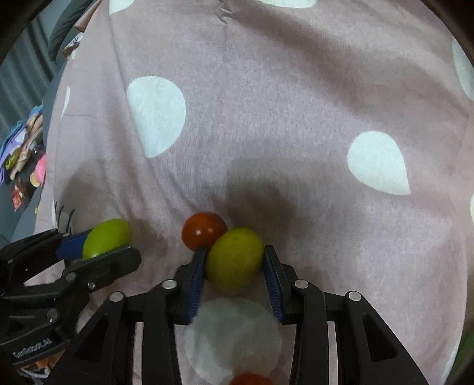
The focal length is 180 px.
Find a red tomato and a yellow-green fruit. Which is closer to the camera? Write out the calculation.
Red tomato: pixel (204, 231), depth ~ 12.2 cm
Yellow-green fruit: pixel (235, 261), depth ~ 9.9 cm
Compare the depths: 9.9 < 12.2
Answer: yellow-green fruit
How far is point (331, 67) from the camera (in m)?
0.093
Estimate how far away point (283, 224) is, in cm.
11.6
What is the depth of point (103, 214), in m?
0.128
